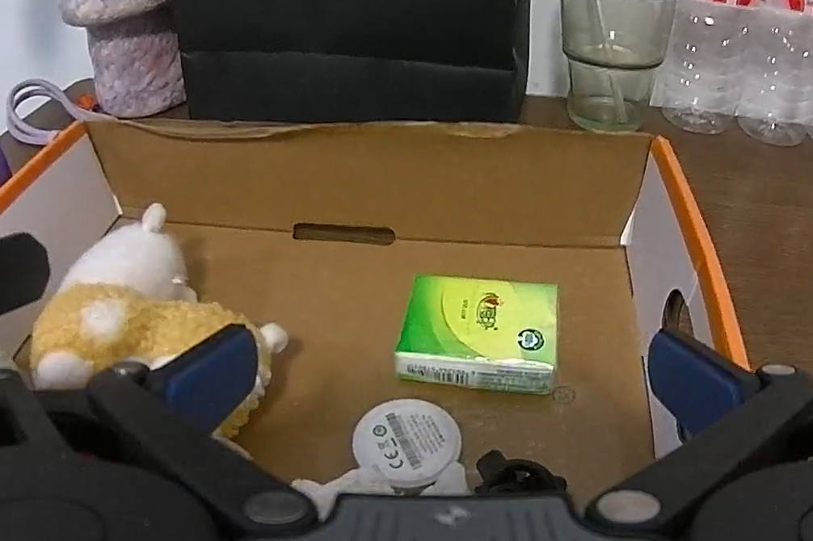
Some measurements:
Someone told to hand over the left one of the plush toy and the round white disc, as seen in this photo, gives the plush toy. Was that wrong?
No
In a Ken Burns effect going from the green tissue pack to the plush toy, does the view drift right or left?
Left
